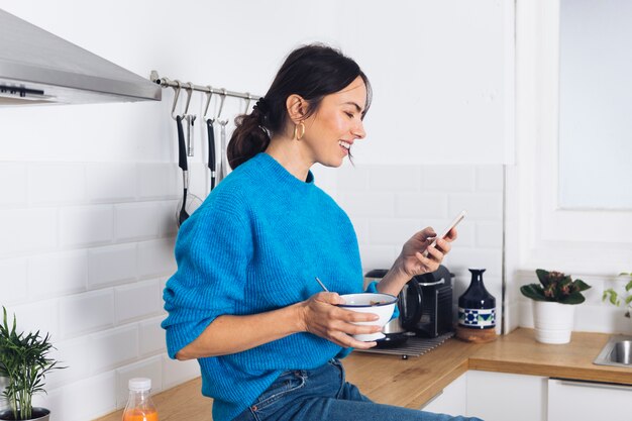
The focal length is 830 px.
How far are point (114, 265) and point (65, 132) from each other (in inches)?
14.2

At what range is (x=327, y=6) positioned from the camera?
318cm

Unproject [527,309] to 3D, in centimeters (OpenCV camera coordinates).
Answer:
(81, 38, 318)

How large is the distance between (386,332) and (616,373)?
73 cm

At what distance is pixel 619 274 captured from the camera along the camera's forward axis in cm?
298

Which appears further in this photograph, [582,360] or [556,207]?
[556,207]

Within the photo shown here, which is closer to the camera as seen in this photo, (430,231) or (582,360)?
(430,231)

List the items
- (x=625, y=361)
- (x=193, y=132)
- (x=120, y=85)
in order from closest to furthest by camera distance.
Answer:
1. (x=120, y=85)
2. (x=193, y=132)
3. (x=625, y=361)

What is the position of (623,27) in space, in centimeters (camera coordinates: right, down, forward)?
(113, -67, 307)

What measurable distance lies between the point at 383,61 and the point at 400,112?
209 mm

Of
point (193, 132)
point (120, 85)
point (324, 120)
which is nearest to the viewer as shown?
point (120, 85)

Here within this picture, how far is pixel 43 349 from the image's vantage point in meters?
1.72

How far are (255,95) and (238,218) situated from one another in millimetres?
1114

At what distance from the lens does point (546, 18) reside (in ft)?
10.4

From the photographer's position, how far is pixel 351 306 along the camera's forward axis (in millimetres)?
1592

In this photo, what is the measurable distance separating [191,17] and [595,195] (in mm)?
1676

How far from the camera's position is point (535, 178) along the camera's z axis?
3209mm

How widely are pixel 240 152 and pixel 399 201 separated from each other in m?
1.38

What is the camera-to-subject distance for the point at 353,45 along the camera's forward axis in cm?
321

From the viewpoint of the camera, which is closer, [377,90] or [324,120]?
[324,120]

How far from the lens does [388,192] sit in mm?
3191

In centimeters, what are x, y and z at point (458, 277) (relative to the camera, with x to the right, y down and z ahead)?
(53, 25, 310)

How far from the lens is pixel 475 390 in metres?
2.77
